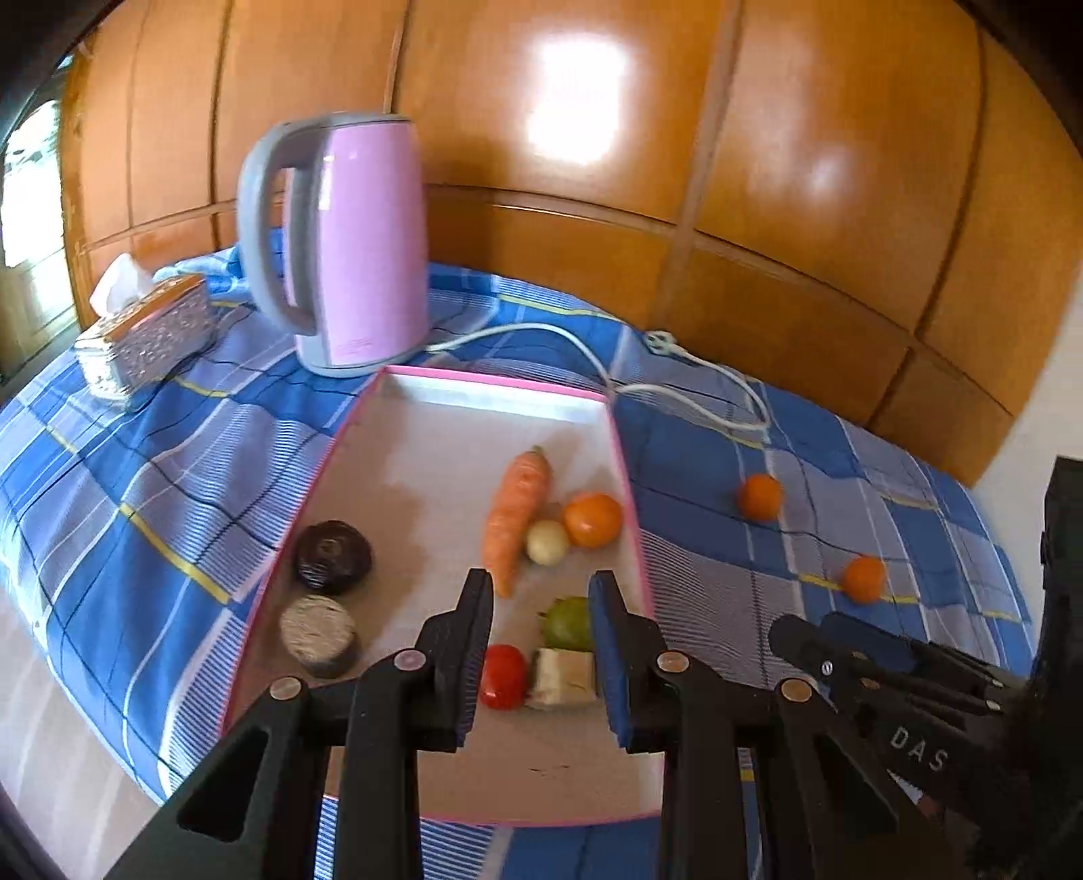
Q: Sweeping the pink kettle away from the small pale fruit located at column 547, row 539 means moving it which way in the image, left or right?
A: Left.
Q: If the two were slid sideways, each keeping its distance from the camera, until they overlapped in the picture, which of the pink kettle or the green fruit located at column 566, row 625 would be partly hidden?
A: The pink kettle.
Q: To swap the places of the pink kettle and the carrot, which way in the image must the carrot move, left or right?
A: Left.
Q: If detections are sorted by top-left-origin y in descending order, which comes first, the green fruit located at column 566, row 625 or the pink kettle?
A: The green fruit.
